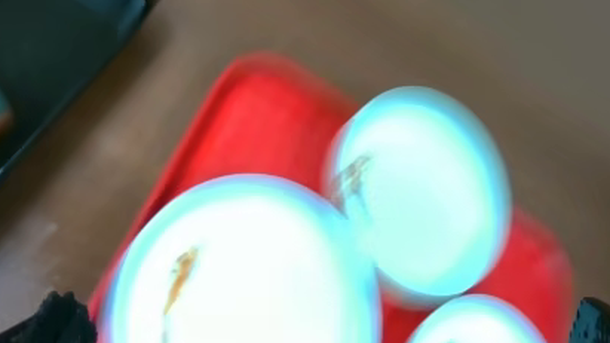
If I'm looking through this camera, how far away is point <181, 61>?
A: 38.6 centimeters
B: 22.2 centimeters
A
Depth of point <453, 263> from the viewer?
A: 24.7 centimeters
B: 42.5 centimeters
B
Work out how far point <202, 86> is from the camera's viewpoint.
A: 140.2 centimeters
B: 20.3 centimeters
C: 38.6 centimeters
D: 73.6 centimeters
C
